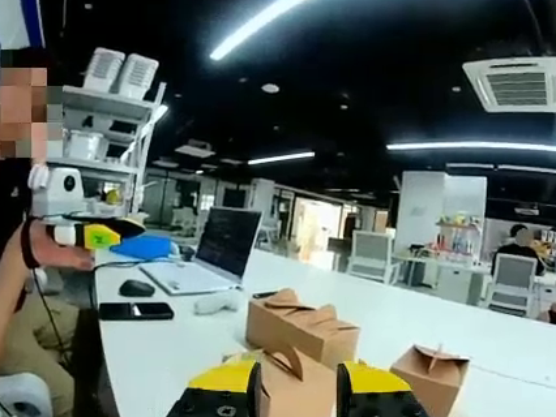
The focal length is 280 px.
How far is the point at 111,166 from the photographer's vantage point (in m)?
1.877

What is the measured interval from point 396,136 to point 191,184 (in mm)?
4222

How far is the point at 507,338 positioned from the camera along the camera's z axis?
0.503m

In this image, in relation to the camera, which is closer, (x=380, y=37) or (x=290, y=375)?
(x=290, y=375)

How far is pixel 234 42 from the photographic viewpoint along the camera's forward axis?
2.233 metres

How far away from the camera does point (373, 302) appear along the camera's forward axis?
84.9cm

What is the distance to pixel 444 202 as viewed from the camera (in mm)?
3652

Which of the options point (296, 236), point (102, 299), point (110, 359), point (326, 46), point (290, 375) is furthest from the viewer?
point (296, 236)

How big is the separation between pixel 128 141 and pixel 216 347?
3.424 meters

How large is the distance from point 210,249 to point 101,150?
108.35 inches

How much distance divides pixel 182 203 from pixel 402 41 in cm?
515.9

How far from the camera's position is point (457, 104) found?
2605mm

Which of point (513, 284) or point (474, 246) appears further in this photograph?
point (474, 246)

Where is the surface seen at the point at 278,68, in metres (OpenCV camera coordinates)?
(-0.017, -1.630, 2.892)

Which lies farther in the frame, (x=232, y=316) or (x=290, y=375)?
(x=232, y=316)

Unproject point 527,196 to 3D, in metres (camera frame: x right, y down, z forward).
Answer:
(5.083, -0.420, 3.900)

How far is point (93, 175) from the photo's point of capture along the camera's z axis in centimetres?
226.7

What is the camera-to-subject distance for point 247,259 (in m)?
0.845

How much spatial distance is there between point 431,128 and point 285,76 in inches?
85.06

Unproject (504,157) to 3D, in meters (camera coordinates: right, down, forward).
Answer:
(3.775, -0.995, 3.427)

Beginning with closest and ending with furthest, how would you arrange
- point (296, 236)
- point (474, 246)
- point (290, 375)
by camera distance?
1. point (290, 375)
2. point (474, 246)
3. point (296, 236)

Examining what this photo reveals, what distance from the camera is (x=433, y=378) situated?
9.23 inches

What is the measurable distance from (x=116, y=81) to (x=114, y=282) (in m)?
2.083
